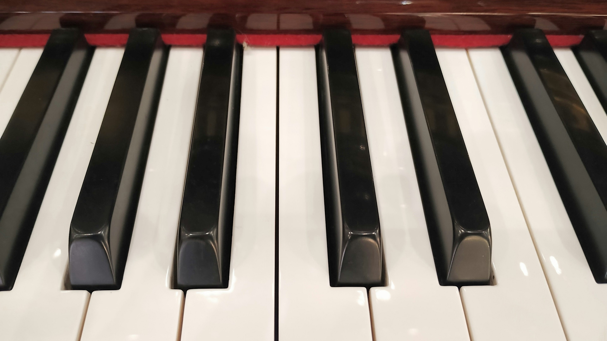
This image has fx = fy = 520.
Query: Not the pixel distance, the real one: how far is the glossy black key located at x=212, y=169 from the black key located at x=116, y=166, in cm? No need to be exact. Leave out the unit.
Result: 3
